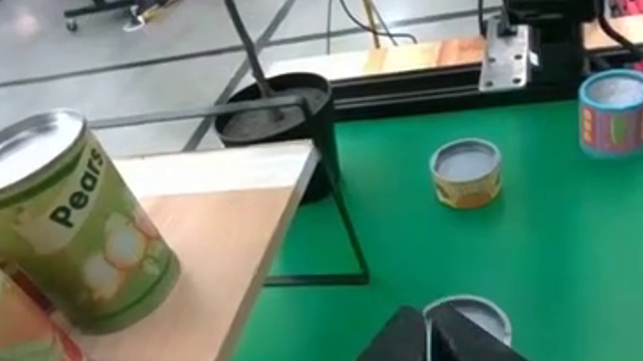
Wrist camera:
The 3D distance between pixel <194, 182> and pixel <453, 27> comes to 242.3 cm.
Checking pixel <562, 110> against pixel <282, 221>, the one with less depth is pixel <282, 221>.
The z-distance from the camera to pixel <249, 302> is 30.0 cm.
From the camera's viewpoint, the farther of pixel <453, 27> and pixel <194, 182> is pixel <453, 27>.
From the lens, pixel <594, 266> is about 41.6 cm away.
